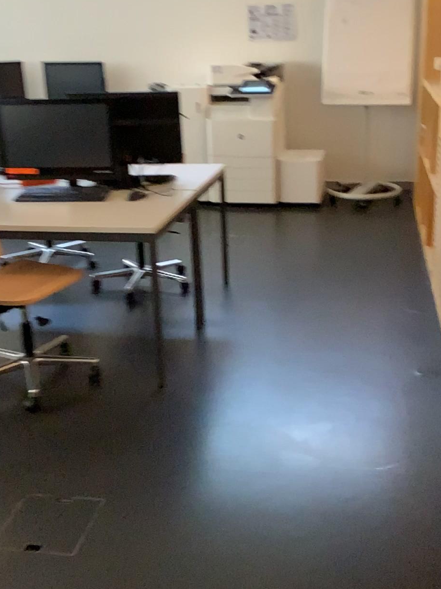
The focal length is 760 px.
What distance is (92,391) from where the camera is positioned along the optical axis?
3.32 m

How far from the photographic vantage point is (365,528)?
243 cm

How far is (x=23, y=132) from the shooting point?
3642mm

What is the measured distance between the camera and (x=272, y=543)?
239cm

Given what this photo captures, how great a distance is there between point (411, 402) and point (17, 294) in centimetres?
170

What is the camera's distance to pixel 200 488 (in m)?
2.66

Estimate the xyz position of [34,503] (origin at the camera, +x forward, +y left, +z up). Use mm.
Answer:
(2624, 618, -692)

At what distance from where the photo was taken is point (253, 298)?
430cm

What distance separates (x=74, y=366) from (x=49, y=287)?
39 cm

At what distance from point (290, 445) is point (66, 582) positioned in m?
0.97

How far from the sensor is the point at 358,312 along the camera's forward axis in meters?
4.12

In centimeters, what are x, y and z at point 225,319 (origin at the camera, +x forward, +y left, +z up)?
(401, -3, -13)

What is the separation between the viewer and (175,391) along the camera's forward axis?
10.8ft

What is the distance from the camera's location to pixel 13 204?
3.42 meters

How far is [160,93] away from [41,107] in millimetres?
651

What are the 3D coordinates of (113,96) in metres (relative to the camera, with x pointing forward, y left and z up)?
(3.83, 0.54, 1.00)
